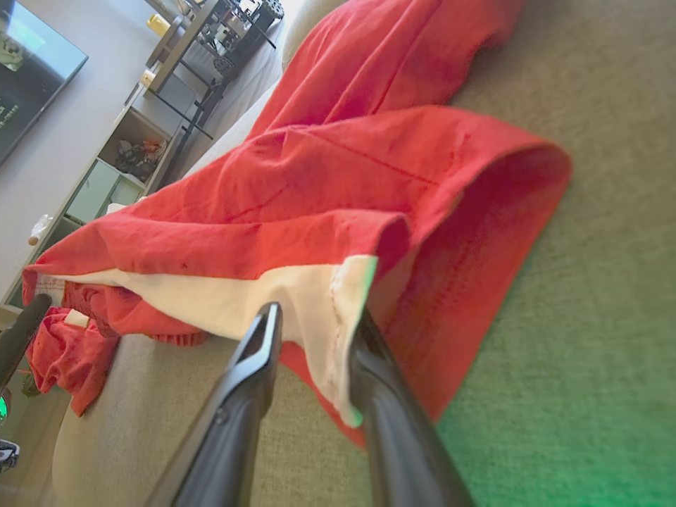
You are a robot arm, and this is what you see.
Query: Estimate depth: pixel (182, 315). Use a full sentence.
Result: The estimated depth of pixel (182, 315) from the camera is 146 mm.
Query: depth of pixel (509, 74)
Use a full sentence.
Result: The picture puts pixel (509, 74) at a depth of 134 mm.
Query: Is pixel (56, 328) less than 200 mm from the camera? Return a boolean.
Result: false
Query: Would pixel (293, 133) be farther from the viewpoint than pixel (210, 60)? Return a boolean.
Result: false
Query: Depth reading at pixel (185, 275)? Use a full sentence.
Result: The estimated depth of pixel (185, 275) from the camera is 147 mm.
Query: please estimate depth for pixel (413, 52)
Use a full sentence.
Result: The camera's distance to pixel (413, 52) comes out to 120 mm.
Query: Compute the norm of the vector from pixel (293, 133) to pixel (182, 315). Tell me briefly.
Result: Straight-line distance, pixel (293, 133) to pixel (182, 315): 90 mm.
